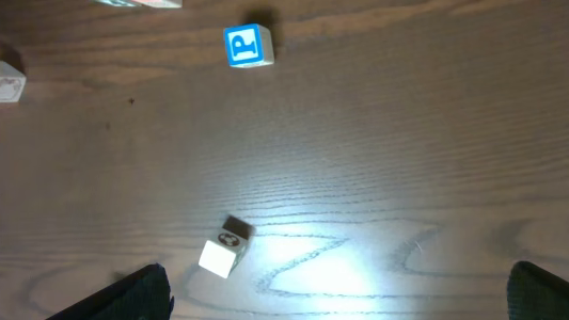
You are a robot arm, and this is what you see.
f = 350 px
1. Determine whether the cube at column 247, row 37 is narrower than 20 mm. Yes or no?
no
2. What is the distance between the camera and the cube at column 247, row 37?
27.5 cm
